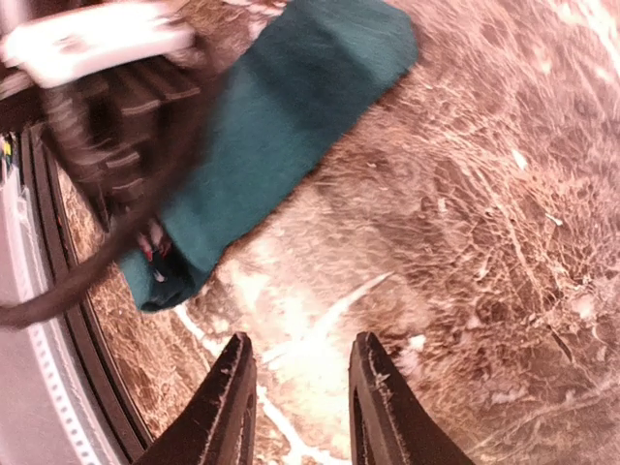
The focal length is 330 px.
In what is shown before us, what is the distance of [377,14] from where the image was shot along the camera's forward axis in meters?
0.141

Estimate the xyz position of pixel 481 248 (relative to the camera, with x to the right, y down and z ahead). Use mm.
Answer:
(74, 6, 121)

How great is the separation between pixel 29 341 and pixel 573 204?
0.420m

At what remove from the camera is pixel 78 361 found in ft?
0.687

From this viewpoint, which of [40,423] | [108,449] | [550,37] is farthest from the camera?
[40,423]

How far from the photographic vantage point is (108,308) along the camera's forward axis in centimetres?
19.6

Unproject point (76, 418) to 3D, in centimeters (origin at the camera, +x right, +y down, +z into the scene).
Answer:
(-18.8, 15.4, 20.4)

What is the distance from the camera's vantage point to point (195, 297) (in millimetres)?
169

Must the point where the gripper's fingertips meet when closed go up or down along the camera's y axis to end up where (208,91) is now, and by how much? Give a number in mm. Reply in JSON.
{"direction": "up", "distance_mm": 62}

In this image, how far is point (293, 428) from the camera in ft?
0.468

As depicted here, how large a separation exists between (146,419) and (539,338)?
225mm

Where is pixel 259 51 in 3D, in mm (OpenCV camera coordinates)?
(-22, -99, 162)

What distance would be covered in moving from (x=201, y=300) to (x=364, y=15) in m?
0.172

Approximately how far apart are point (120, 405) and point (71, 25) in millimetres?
226

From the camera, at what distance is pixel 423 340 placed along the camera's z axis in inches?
4.96

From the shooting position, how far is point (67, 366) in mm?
210

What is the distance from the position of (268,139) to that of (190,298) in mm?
93

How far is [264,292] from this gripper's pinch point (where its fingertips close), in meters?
0.076

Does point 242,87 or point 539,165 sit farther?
point 242,87

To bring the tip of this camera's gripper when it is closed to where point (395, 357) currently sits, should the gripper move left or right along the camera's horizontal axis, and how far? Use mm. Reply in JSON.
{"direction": "right", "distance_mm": 39}

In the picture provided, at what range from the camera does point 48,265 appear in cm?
23.4

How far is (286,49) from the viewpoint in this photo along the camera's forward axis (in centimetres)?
15.4

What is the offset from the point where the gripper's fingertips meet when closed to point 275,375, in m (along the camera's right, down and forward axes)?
(-0.013, 0.038, 0.068)

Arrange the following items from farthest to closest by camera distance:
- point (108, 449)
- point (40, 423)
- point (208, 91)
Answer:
point (40, 423) → point (108, 449) → point (208, 91)

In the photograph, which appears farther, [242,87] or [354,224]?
[242,87]

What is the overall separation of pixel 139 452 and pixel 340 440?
152 mm
